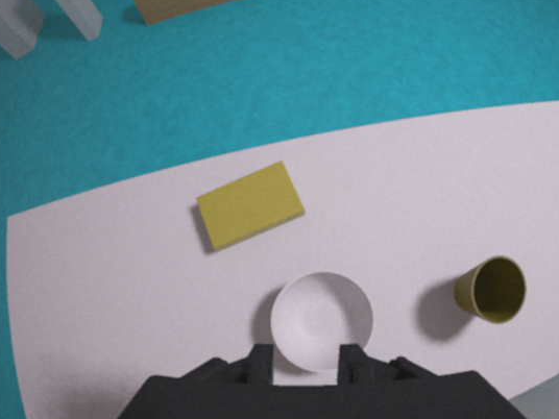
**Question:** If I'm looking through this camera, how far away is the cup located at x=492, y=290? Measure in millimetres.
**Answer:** Around 413 mm.

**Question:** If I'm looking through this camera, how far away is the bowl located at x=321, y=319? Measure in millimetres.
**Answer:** Around 444 mm.

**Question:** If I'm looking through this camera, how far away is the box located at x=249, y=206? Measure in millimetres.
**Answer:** Around 470 mm.

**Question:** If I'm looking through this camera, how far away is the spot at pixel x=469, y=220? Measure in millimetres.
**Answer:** Around 459 mm.

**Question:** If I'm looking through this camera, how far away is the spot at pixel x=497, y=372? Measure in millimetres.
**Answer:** Around 391 mm.

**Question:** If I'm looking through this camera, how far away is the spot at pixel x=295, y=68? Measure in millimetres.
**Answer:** Around 1625 mm.

